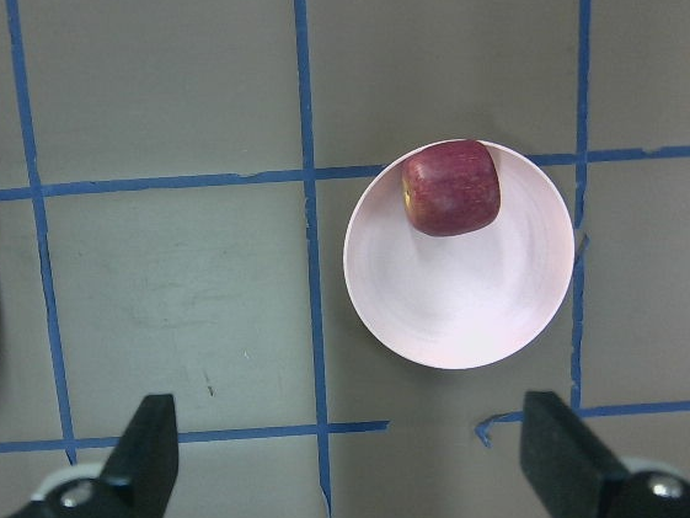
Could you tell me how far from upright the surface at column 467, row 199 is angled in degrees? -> 81
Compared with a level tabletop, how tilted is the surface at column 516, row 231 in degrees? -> 6
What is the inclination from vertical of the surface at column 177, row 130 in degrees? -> 90
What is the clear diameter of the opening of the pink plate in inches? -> 7.3
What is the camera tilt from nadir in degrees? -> 10
